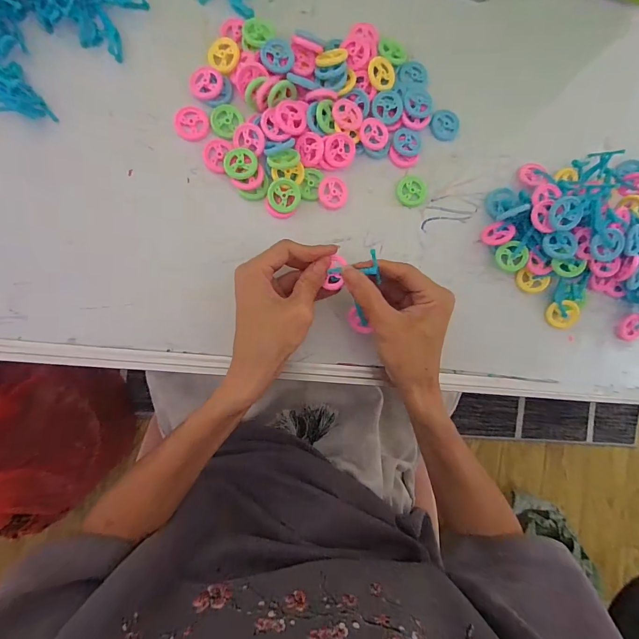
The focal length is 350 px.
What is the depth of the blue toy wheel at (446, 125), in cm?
35.5
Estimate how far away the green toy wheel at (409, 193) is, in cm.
35.1
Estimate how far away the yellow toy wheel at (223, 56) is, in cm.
31.6
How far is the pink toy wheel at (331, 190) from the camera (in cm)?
33.6
